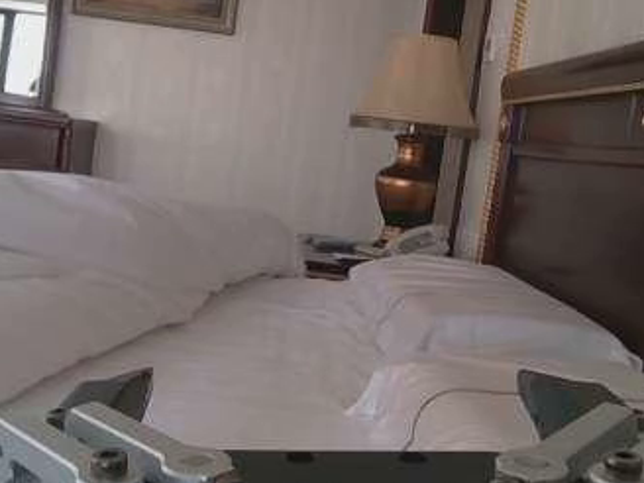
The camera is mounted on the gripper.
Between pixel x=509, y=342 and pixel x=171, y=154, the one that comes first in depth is pixel x=509, y=342.
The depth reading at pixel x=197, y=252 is 1.44 m.
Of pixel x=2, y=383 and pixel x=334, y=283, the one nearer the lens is pixel x=2, y=383.
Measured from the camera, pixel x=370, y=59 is 3.83 m away.
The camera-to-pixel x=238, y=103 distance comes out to 3.80 m.
